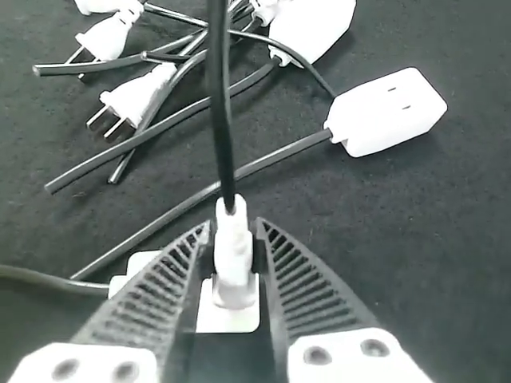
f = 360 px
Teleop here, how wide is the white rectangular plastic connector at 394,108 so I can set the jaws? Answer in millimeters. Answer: Best guess: 32 millimeters.
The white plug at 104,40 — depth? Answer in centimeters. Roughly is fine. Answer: 19 centimeters.
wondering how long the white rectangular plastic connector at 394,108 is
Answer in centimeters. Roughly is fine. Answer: Roughly 5 centimeters at its longest.
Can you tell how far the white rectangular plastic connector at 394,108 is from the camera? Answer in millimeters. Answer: It's 169 millimeters away.
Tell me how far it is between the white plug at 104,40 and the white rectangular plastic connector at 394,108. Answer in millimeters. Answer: That's roughly 153 millimeters.
